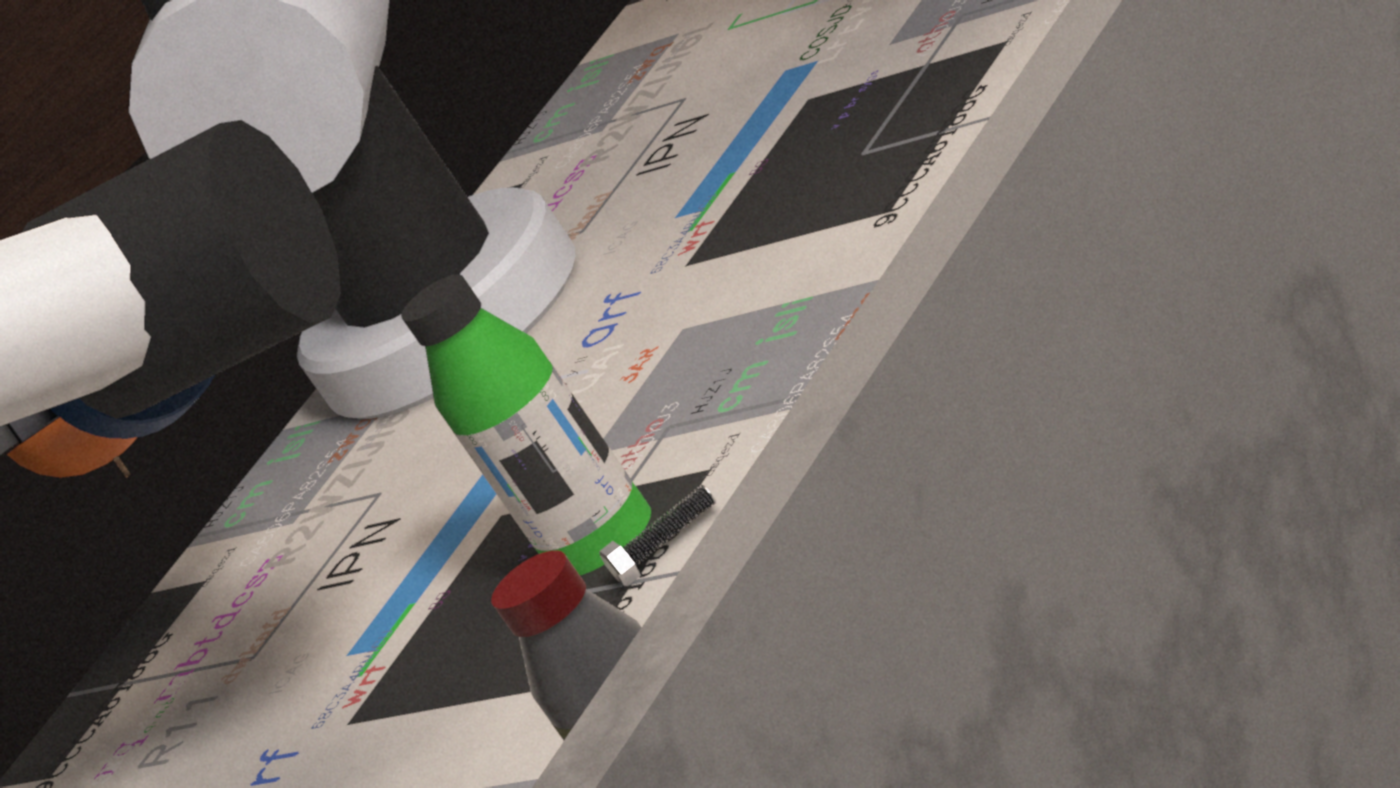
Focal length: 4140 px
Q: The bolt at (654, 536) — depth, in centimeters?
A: roughly 166 centimeters
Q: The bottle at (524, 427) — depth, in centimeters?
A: roughly 166 centimeters
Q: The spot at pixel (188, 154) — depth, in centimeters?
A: roughly 154 centimeters
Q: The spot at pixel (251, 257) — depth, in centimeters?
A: roughly 152 centimeters
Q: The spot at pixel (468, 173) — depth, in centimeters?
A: roughly 448 centimeters
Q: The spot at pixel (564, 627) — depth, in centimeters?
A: roughly 140 centimeters
